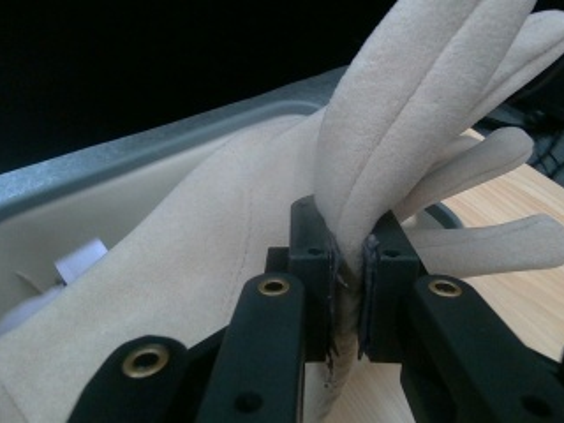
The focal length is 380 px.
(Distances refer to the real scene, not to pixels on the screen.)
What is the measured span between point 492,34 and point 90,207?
271 mm

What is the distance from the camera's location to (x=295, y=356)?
0.054 meters

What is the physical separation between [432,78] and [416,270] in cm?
3.8

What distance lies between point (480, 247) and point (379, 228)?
0.037 metres

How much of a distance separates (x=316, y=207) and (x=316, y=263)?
0.024 m

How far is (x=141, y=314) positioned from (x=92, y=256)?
13.6cm

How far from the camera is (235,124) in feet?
0.990

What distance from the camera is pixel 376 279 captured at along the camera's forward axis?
7.5cm

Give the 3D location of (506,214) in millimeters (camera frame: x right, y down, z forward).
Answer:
(204, 2, 338)

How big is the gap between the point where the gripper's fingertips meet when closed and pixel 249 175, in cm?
3.0

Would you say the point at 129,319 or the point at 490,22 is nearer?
the point at 490,22

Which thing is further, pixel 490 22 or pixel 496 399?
pixel 490 22

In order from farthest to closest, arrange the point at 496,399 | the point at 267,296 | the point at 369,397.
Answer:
the point at 369,397, the point at 267,296, the point at 496,399

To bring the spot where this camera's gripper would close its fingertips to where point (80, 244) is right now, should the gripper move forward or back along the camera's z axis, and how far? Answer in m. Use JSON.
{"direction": "forward", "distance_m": 0.169}

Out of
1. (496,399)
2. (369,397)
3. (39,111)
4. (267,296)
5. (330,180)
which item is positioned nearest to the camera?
(496,399)

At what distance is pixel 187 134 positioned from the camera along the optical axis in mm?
291

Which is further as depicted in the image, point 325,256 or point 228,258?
point 228,258

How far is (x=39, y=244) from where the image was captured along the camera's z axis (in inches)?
10.50

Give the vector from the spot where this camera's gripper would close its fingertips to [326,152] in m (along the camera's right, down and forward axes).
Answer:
(-0.003, -0.020, -0.023)

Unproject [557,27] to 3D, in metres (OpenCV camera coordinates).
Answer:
(0.068, -0.046, 0.091)

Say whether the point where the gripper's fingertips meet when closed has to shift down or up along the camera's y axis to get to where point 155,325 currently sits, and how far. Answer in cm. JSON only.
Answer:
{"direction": "down", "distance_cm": 2.3}

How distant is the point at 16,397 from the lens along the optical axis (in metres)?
0.088

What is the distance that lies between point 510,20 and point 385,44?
0.023 metres

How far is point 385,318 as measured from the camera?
0.077 metres

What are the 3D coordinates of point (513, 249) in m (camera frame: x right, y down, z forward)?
(0.062, 0.010, 0.100)

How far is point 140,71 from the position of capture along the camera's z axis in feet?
2.961

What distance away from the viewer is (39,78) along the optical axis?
2.747 ft
